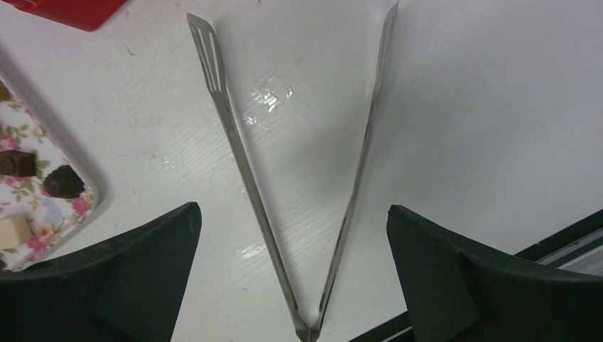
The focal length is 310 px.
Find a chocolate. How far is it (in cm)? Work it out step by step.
Pixel: (63, 184)
Opposite edges: (52, 171), (72, 198)
Size in the image = √((72 - 52)² + (198 - 171)²) = 34 px
True size ≈ 2.7 cm
Distance = focal length · true size / size in the image = 310 · 2.7 / 34 = 24.6 cm
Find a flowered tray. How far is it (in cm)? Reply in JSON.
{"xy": [55, 215], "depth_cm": 27.8}
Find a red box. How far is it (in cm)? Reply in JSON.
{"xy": [82, 14], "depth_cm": 22.4}
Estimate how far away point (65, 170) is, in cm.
26.1
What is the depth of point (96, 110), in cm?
25.8
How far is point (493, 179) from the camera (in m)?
0.242
